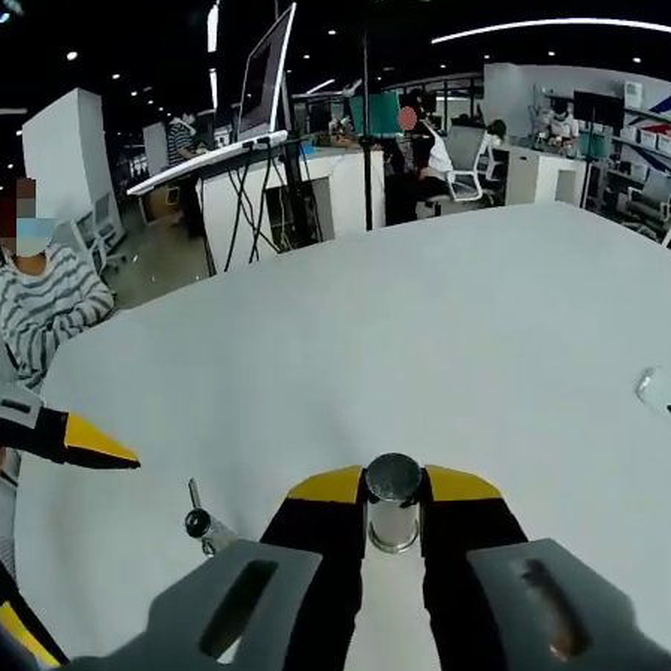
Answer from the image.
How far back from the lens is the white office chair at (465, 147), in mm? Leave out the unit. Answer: 2005
